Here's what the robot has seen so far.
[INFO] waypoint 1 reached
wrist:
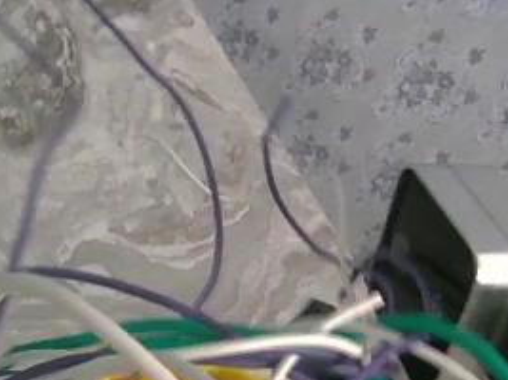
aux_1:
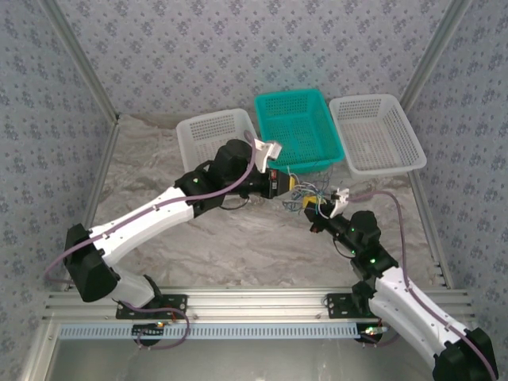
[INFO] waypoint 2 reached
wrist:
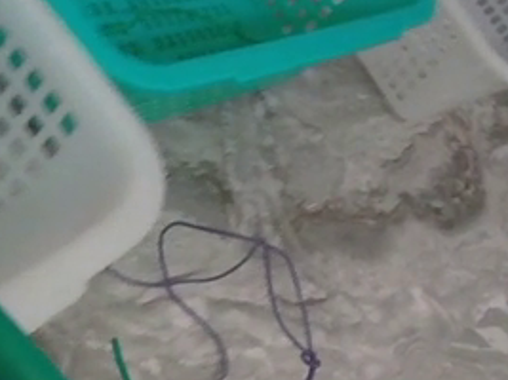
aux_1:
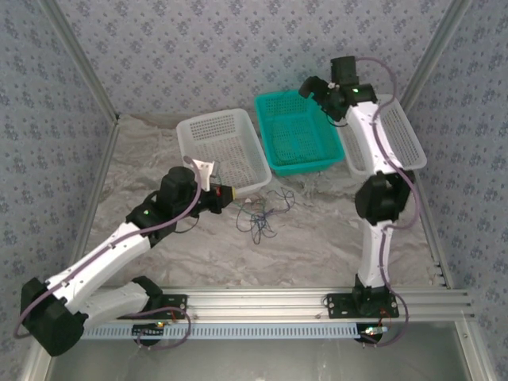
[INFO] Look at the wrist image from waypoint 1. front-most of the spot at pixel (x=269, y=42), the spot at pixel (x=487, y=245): The spot at pixel (x=487, y=245).
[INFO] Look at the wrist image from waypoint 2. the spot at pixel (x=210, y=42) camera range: 0.49m.
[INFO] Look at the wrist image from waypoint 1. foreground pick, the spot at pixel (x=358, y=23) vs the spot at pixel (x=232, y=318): The spot at pixel (x=232, y=318).
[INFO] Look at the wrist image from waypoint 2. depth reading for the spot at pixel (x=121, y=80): 0.29m.
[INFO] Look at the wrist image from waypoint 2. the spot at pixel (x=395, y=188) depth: 0.52m.
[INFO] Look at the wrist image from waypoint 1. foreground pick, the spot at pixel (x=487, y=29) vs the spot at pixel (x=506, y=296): The spot at pixel (x=506, y=296).
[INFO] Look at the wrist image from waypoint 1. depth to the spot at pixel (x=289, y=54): 0.65m.
